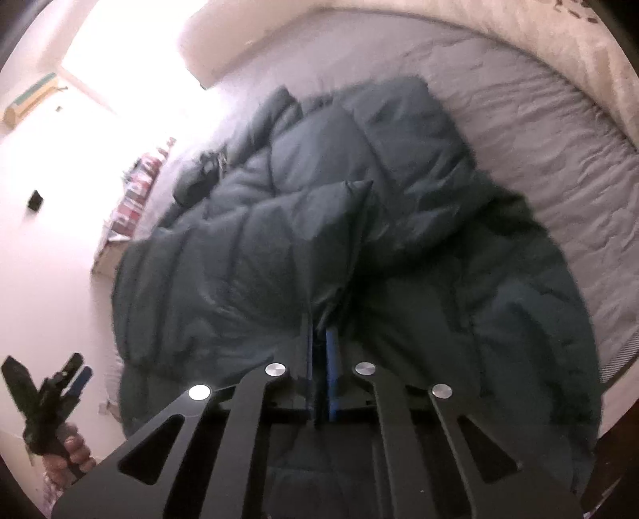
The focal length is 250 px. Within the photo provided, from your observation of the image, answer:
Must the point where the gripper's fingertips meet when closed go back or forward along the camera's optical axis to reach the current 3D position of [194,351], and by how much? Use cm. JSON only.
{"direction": "forward", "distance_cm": 3.2}

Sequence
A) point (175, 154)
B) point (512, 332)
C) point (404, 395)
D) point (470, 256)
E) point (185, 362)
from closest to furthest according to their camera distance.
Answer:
point (404, 395) → point (512, 332) → point (470, 256) → point (185, 362) → point (175, 154)

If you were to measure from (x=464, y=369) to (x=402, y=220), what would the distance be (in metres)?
0.087

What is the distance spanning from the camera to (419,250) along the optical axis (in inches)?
5.07

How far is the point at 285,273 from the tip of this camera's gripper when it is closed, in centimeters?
3.6

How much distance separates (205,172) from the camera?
12.81 inches

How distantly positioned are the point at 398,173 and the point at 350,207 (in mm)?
46

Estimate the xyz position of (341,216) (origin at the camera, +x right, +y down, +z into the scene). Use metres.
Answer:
(0.012, -0.023, 0.124)

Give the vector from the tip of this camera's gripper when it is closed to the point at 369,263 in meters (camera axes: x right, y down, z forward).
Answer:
(0.029, -0.035, 0.008)

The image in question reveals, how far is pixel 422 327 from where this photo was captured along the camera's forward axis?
4.54 inches

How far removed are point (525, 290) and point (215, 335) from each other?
0.632 feet

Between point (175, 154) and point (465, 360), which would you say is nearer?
point (465, 360)

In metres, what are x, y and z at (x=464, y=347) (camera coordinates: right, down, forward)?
(0.073, 0.042, 0.101)

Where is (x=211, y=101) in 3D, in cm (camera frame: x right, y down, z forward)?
(-48.8, -74.2, 89.2)

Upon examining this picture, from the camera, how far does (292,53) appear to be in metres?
0.579

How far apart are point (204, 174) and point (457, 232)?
336 mm

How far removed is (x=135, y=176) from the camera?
1.358 m

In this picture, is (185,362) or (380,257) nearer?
(380,257)

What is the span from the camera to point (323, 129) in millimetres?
197

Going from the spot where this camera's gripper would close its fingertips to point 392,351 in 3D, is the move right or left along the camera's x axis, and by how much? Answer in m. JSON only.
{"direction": "right", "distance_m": 0.038}

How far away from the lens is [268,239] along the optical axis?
0.143 meters

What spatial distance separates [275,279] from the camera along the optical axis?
13.8 centimetres

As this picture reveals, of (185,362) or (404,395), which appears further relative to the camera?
(185,362)

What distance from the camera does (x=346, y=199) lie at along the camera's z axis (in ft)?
0.418

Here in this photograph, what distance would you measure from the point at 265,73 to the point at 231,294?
0.759m

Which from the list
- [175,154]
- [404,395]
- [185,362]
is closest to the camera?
[404,395]

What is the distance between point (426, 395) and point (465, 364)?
0.047m
